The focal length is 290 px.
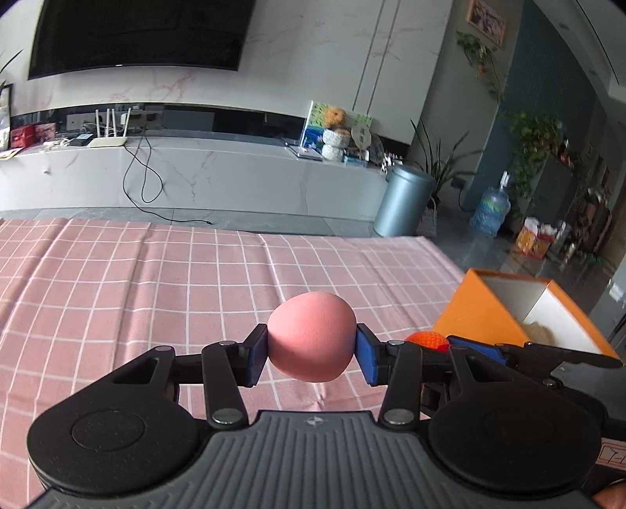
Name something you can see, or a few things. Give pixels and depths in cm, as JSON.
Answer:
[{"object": "pink checked tablecloth", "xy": [157, 282], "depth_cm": 32.5}, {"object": "pink foam ball", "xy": [312, 335], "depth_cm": 11.8}, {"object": "box", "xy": [481, 313], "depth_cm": 25.5}]

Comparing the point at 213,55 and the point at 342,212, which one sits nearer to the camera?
the point at 213,55

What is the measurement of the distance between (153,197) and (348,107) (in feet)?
3.850

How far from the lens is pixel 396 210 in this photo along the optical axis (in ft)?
4.925

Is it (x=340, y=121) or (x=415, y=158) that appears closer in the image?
(x=340, y=121)

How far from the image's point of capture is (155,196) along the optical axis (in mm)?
1251

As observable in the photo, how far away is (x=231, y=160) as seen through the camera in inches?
50.35

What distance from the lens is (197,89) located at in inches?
48.55

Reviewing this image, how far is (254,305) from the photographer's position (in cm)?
33.9

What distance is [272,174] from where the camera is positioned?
1.386 meters

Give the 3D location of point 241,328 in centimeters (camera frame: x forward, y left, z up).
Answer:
(30.4, 7.8, -7.4)

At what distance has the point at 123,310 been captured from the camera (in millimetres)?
274

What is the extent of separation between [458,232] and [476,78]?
1.192 meters

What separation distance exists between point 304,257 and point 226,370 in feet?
1.247

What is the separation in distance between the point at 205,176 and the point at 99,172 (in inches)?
21.85

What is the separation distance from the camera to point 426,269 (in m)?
0.515

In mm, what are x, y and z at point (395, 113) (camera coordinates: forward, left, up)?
(1605, -507, 911)

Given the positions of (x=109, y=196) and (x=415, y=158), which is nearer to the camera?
(x=109, y=196)
